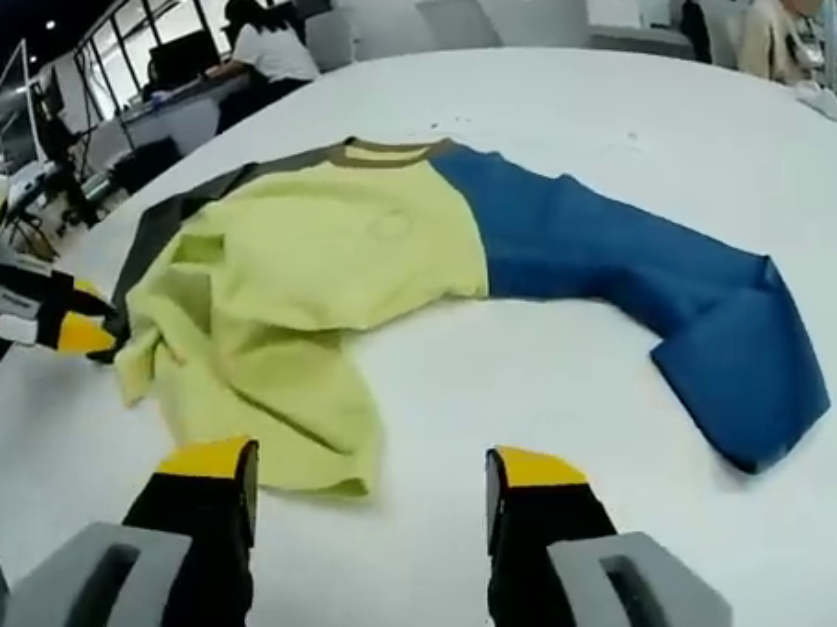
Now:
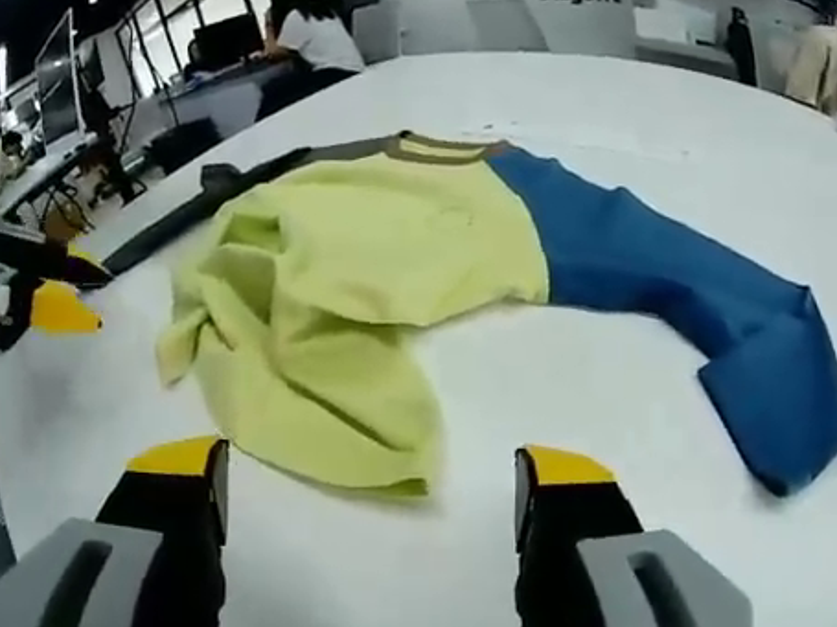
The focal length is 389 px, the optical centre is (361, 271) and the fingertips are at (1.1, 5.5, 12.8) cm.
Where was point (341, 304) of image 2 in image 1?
[283, 314]
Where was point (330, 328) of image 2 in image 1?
[276, 338]
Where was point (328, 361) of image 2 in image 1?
[272, 371]
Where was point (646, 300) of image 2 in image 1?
[592, 285]
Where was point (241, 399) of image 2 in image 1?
[195, 414]
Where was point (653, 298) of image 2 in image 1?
[599, 283]
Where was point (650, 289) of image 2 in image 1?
[595, 274]
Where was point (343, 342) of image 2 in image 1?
[287, 352]
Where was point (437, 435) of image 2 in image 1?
[376, 436]
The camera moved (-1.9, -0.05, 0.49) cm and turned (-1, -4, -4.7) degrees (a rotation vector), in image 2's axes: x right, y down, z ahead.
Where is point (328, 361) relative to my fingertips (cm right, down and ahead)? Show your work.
Same point in image 1: (272, 371)
Lens distortion: too large to triangulate
Depth by eye ~ 18.6 cm
Right of the camera = (x - centre x) * depth / focal length = (328 - 361) * 18.6 / 389 = -1.6 cm
Down from the camera = (y - centre y) * depth / focal length = (361 - 271) * 18.6 / 389 = 4.3 cm
Offset = (right, down, depth) - fingertips = (-1.6, 4.3, 18.6) - (1.1, 5.5, 12.8) = (-2.7, -1.2, 5.8) cm
Between the fingers? no
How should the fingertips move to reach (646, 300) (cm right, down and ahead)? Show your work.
Same point in image 1: (592, 285)
Lens distortion: too large to triangulate
Depth by eye ~ 16.6 cm
Right of the camera ~ 15.1 cm
Down from the camera ~ 1.5 cm
Offset = (right, down, depth) - fingertips = (15.1, 1.5, 16.6) - (1.1, 5.5, 12.8) = (14.0, -4.0, 3.8) cm
Between the fingers? no
